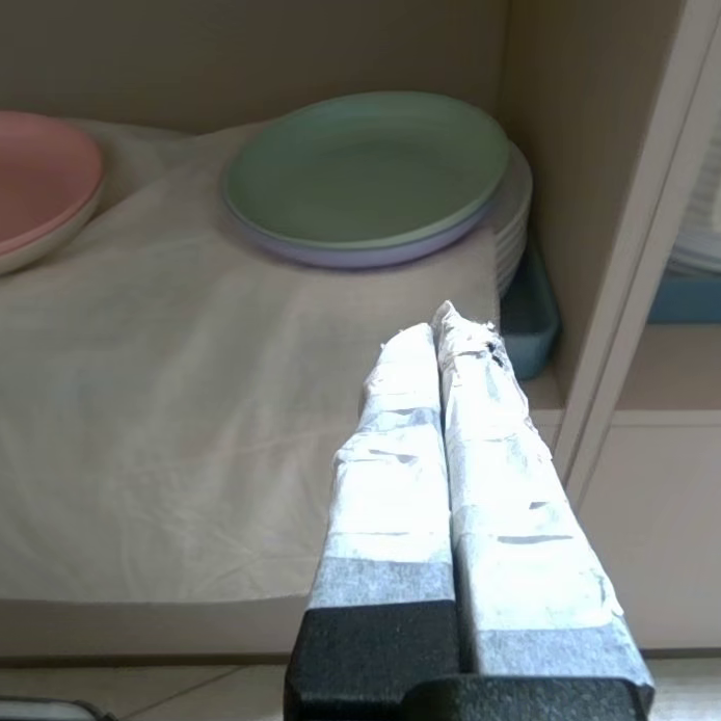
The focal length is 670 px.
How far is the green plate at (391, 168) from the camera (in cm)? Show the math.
Real size ≈ 18.8 cm
Edges: (223, 185), (508, 157)
Size in pixels = √((508 - 223)² + (185 - 157)²) = 286 px
Depth = focal length · real size / size in pixels = 670 · 18.8 / 286 = 44.0 cm
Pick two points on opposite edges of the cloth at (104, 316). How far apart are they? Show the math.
Real size ≈ 36.8 cm
Edges: (102, 602), (106, 125)
Size in pixels = √((106 - 102)² + (602 - 125)²) = 477 px
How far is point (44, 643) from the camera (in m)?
0.640
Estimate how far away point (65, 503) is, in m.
0.446
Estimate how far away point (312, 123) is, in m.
0.503
